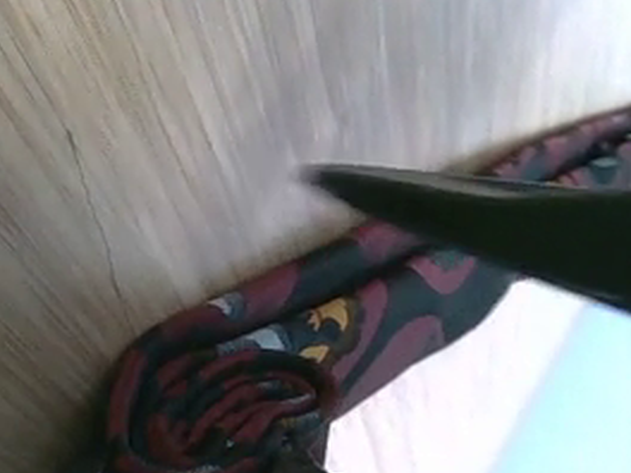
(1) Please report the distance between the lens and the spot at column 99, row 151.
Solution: Estimated at 114 mm.
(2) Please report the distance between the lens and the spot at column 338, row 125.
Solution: Estimated at 177 mm.
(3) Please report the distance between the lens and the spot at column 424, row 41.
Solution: Estimated at 197 mm.
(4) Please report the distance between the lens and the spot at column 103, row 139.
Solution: Estimated at 115 mm.
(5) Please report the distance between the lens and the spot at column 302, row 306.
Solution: Estimated at 177 mm.
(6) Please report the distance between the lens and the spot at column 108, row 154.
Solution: Estimated at 116 mm.
